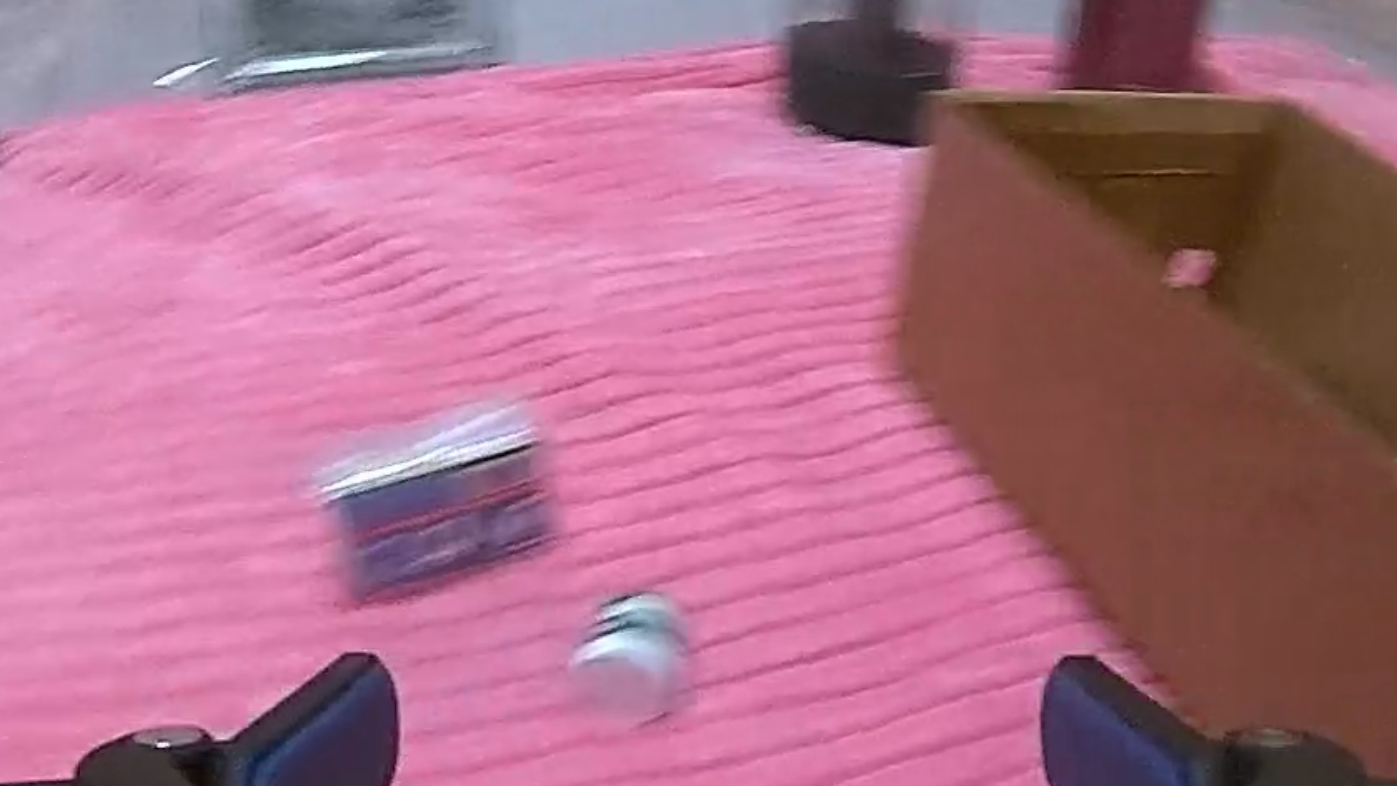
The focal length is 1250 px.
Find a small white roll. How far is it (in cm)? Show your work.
Position in the image: (635, 658)
Edge pixels: (606, 713), (669, 600)
Span in pixels = sqrt((669 - 606)**2 + (713 - 600)**2) = 129 px
Actual span ~ 4.3 cm
Depth = focal length * actual span / span in pixels = 1250 * 4.3 / 129 = 41.7 cm
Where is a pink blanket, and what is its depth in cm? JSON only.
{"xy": [90, 400], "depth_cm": 51.4}
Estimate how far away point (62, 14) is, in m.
0.991
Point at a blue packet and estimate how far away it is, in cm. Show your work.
Position in the image: (440, 503)
Edge pixels: (334, 537), (542, 467)
Span in pixels = sqrt((542 - 334)**2 + (537 - 467)**2) = 219 px
Actual span ~ 7.8 cm
Depth = focal length * actual span / span in pixels = 1250 * 7.8 / 219 = 44.5 cm
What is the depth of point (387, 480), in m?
0.411
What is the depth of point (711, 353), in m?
0.572
